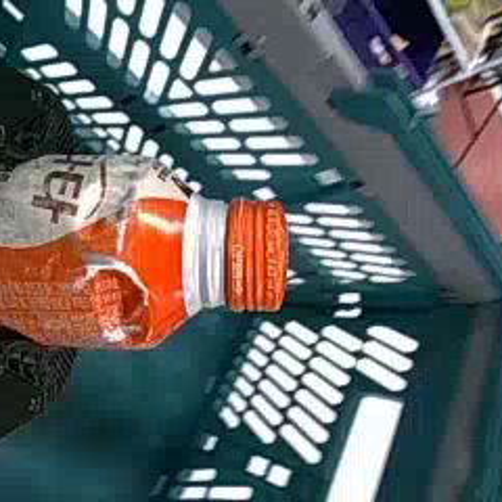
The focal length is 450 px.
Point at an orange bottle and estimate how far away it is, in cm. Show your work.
Pixel: (70, 249)
Endpoints: (75, 155), (75, 346)
Span in the image = 346 - 155 = 191 px
Real span ≈ 6.1 cm
Depth = focal length × real span / span in the image = 450 × 6.1 / 191 = 14.4 cm
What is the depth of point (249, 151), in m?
0.258
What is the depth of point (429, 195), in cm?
22.4
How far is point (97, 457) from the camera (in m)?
0.347
